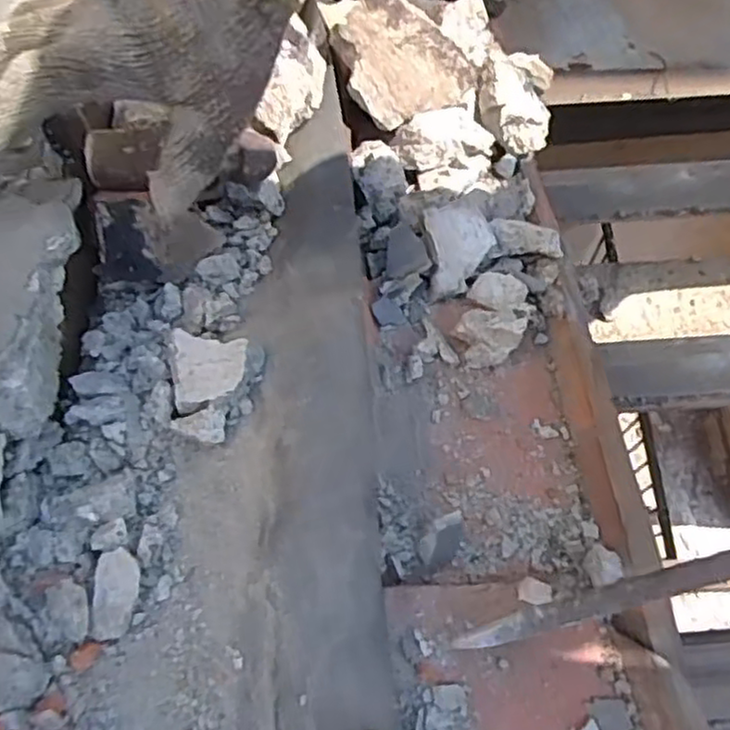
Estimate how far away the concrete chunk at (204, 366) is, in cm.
40.6
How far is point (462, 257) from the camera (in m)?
0.494
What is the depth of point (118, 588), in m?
0.327
